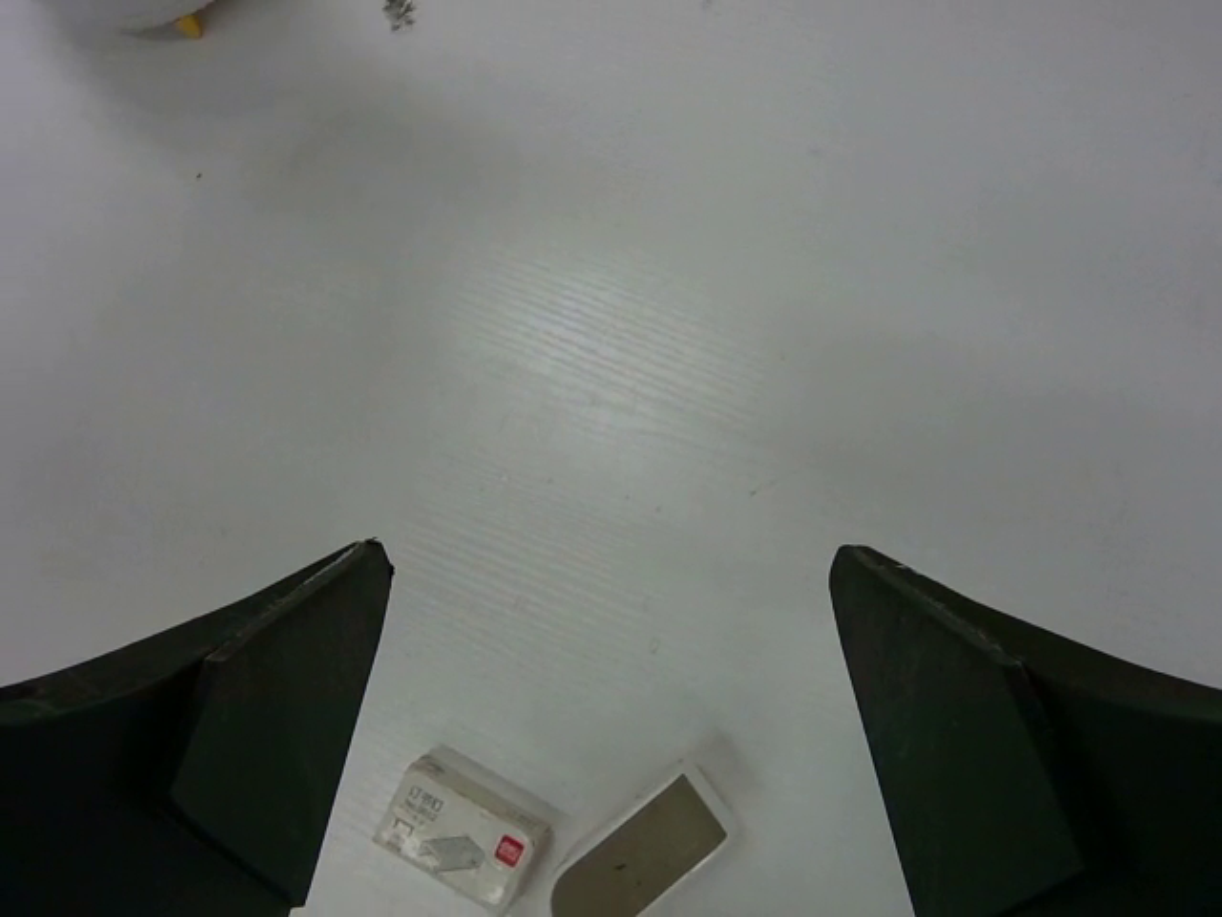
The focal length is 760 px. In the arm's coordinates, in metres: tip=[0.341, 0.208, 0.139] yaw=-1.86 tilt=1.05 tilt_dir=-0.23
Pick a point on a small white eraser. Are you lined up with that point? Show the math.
Small white eraser: at (461, 822)
Going straight down, the gripper lands at: (653, 581)
Error right in the picture: about -0.067 m
Error up in the picture: about -0.083 m
Picture right, in the arm's axes = (cos(yaw), sin(yaw)) = (cos(-1.86), sin(-1.86)) = (-0.285, -0.958)
Picture up, in the arm's axes = (-sin(yaw), cos(yaw)) = (0.958, -0.285)
Move = error right * picture right + error up * picture up = -0.067 * (-0.285, -0.958) + (-0.083) * (0.958, -0.285) = (-0.060, 0.088) m
New position = tip + move = (0.341, 0.208) + (-0.060, 0.088) = (0.281, 0.296) m
Length of the move = sqrt((-0.060)^2 + 0.088^2) = 0.107 m
Lined up (within 0.02 m)? 0.107 >= 0.02, so no
